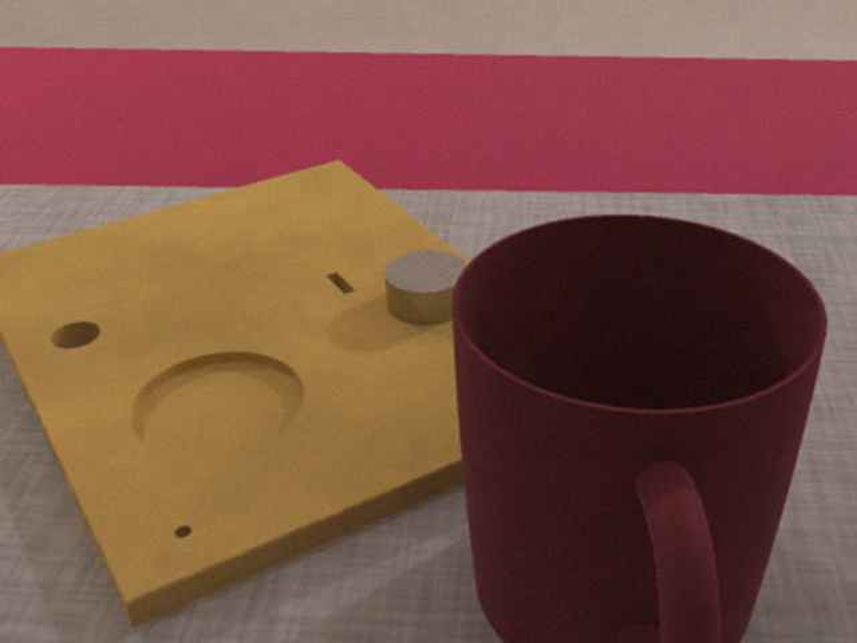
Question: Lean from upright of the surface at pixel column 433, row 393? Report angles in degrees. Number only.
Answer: 90

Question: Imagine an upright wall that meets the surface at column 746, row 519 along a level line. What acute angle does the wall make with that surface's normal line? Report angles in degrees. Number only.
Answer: 88

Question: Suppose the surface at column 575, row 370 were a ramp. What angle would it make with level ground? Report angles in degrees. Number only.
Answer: 87

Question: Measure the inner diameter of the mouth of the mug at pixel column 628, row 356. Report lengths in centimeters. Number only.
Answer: 7

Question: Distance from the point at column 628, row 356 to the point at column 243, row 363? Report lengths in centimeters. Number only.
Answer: 13

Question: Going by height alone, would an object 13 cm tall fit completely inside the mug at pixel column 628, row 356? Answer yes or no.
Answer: no

